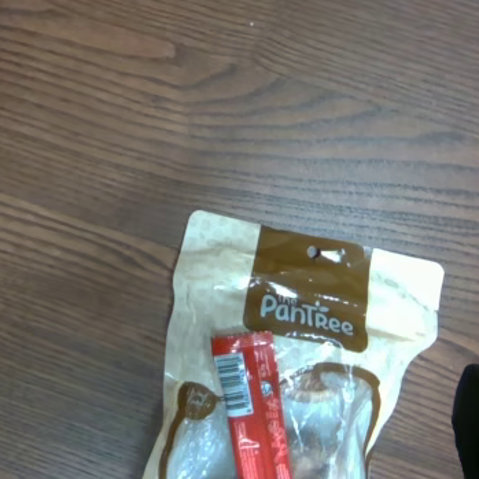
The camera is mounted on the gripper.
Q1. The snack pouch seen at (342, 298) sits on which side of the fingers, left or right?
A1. right

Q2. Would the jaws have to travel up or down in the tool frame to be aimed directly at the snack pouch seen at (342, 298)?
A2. down

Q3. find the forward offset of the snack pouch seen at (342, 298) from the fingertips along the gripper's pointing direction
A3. 14.4 cm

